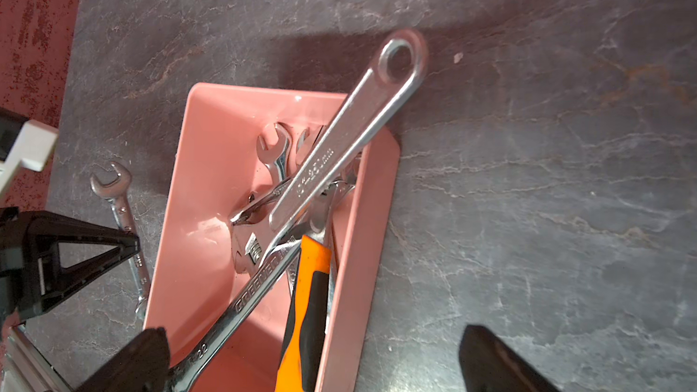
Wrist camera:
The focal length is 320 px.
Q: Does the extended centerline of the gripper come within 1 centimetre of the long polished silver steel wrench at pixel <342, 153>?
A: No
